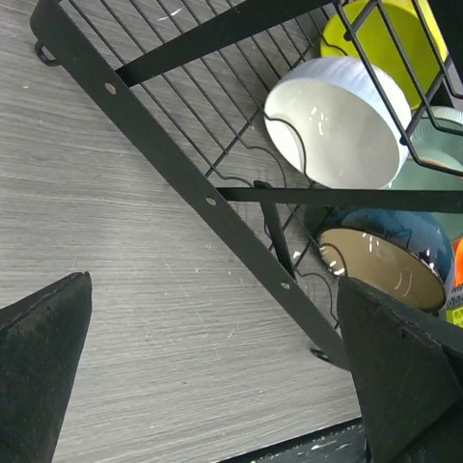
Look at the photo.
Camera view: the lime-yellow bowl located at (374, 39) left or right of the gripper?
right

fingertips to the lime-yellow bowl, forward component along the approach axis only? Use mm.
289

